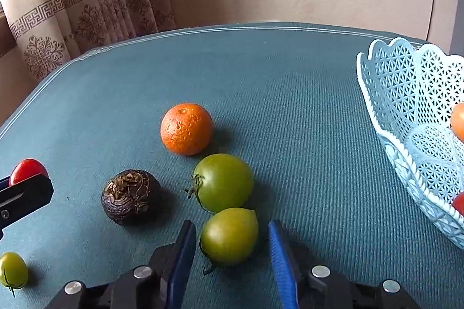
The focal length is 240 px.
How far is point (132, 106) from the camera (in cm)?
23.9
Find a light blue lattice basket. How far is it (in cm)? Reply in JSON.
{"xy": [412, 90], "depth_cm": 16.5}
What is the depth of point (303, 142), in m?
0.17
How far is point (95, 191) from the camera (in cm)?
17.0
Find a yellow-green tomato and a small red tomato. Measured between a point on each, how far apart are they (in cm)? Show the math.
Yellow-green tomato: at (228, 237), depth ≈ 11.0 cm
Small red tomato: at (29, 167), depth ≈ 10.9 cm
Gap in the image plane ≈ 12.7 cm
Depth gap = 11.0 − 10.9 = 0.1 cm
Total distance = √(gap in the image plane² + depth gap²) = √(12.7² + 0.1²) = 12.7 cm
